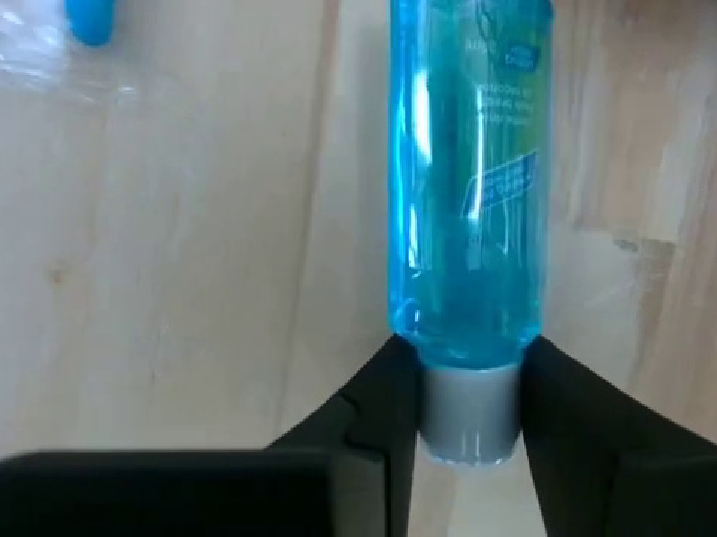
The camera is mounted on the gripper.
Give the distance from the end effector fingertips to the blue bottle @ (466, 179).
Answer:
approximately 0.042 meters
